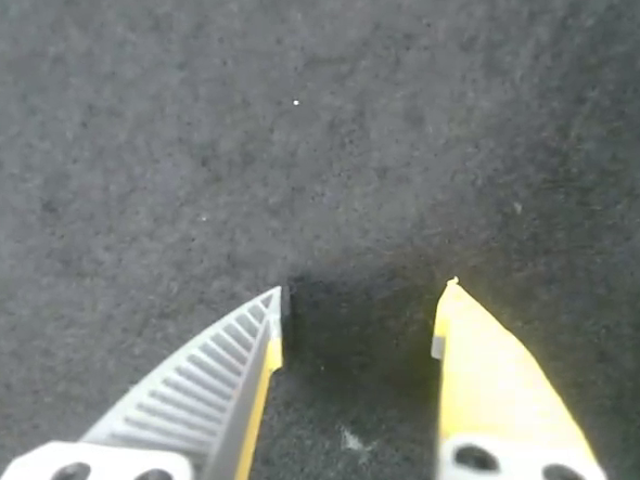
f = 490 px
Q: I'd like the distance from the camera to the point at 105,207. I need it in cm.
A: roughly 11.9 centimeters
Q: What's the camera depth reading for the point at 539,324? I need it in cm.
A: roughly 13.1 centimeters
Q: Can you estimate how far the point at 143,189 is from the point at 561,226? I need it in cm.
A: roughly 10.3 centimeters
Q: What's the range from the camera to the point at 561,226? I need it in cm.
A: roughly 12.4 centimeters
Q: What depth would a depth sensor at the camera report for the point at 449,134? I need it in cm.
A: roughly 11.7 centimeters
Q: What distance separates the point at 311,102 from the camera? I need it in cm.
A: roughly 11.4 centimeters
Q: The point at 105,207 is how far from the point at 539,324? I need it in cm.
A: roughly 11.4 centimeters
